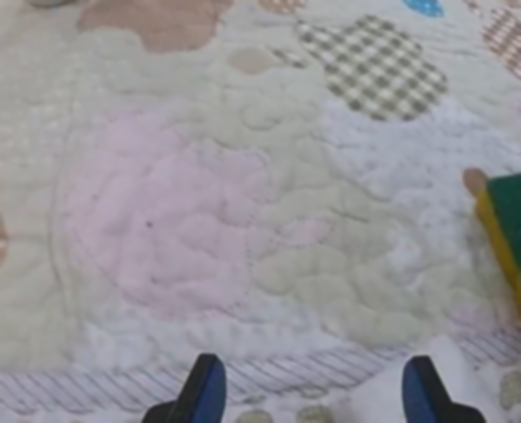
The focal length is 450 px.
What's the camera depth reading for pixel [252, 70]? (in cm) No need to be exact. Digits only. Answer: 28
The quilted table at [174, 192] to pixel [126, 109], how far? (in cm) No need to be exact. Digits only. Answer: 7
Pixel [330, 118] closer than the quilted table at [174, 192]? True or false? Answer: False
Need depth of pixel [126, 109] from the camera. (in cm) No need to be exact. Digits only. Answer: 25
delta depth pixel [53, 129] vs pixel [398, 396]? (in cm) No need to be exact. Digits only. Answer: 9
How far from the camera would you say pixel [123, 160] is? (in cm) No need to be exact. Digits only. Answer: 24
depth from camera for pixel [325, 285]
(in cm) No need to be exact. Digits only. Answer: 21
